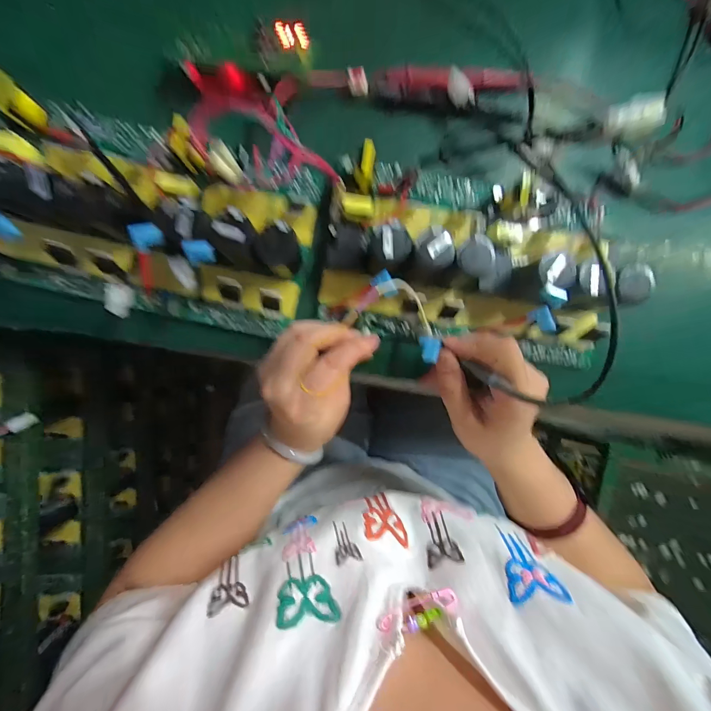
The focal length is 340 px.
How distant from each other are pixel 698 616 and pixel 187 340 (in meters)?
0.897

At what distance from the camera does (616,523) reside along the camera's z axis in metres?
0.569

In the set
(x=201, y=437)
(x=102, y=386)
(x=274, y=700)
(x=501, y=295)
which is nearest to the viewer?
(x=274, y=700)

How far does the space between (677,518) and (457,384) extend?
624mm

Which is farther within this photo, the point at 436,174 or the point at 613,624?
the point at 436,174

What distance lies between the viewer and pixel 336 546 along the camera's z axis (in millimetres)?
254

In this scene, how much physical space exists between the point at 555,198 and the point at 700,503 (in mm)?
632

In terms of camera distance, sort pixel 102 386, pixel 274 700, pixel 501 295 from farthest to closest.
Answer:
pixel 102 386 > pixel 501 295 > pixel 274 700

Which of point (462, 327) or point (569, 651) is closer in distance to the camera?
point (569, 651)

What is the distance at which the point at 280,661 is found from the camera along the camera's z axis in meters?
0.186

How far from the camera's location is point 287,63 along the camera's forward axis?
0.261 m

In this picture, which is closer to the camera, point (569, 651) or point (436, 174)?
point (569, 651)

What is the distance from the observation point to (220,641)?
7.84 inches

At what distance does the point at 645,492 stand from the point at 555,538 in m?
0.404

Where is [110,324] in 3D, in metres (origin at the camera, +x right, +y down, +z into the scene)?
(-0.201, -0.026, 0.281)

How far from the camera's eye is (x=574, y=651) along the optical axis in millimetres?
207

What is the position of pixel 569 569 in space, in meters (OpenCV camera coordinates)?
(0.156, 0.156, 0.250)

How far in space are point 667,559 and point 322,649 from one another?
696 millimetres

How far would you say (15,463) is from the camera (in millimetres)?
345

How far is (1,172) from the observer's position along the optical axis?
22.0cm

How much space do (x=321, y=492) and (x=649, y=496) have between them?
1.831 feet

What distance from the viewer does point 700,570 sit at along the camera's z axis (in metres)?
0.578

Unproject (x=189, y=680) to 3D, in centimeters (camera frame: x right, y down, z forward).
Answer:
(-8.7, 17.0, 17.9)
